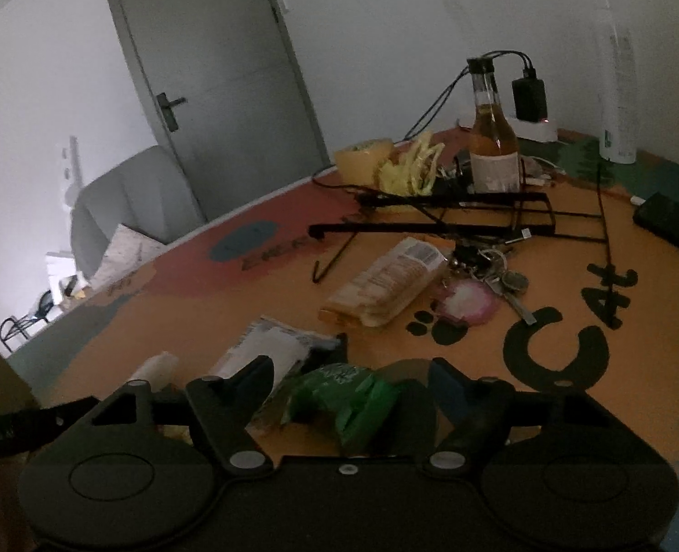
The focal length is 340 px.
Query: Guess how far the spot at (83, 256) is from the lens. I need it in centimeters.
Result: 87.2 cm
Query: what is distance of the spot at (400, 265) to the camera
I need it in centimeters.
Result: 23.6 cm
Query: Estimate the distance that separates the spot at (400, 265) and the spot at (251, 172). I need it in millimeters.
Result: 1816 mm
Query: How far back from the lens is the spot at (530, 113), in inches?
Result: 16.4 in
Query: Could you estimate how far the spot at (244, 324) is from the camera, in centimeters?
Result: 27.7 cm
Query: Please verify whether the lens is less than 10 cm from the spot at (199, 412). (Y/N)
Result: Y
